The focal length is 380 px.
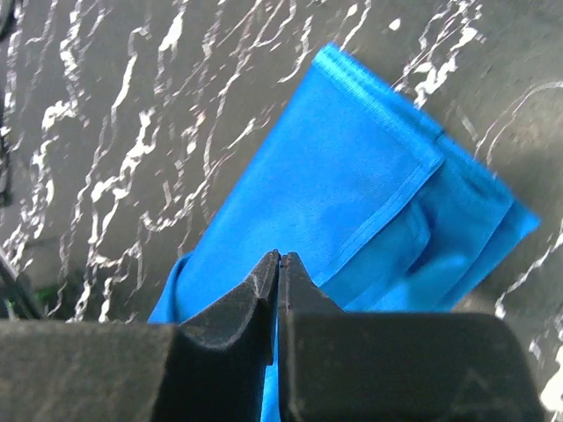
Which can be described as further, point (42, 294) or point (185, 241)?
point (42, 294)

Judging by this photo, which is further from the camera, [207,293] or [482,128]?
[207,293]

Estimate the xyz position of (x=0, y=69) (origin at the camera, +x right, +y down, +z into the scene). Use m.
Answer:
(-0.319, -0.160, 0.445)

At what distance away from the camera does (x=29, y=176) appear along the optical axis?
1.420ft

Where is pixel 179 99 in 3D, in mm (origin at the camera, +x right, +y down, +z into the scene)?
(-76, -83, 288)

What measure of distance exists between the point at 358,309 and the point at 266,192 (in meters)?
0.091

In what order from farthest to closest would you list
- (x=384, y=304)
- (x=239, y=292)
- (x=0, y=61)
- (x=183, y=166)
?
(x=0, y=61) → (x=183, y=166) → (x=384, y=304) → (x=239, y=292)

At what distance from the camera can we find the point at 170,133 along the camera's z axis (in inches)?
11.70

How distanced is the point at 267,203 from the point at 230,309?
156 millimetres

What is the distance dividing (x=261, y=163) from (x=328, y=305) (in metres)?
0.161

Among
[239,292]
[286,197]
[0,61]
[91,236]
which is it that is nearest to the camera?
[239,292]

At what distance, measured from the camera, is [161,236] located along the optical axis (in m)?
0.315

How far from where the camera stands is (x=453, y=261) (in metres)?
0.181

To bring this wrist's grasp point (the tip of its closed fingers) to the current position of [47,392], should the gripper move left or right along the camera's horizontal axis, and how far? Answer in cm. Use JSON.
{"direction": "left", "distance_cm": 1.7}

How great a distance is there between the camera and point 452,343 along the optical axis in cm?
3.1

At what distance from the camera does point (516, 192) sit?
17.1 cm

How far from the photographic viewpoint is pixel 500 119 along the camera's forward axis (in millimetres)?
172

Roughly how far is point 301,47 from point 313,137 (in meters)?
0.056

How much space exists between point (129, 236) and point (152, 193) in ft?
0.167

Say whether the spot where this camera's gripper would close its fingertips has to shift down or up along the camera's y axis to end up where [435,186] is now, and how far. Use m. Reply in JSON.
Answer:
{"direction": "up", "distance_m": 0.031}

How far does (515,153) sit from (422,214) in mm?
50

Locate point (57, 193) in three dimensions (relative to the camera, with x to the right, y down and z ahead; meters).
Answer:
(-0.231, -0.018, 0.401)

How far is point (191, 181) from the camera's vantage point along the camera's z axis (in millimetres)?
289

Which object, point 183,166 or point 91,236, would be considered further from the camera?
point 91,236

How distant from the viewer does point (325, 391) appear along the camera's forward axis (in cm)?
3.0

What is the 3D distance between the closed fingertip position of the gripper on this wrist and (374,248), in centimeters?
7.7

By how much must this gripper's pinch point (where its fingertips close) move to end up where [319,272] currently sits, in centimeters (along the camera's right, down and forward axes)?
(2.4, 1.8, 7.7)
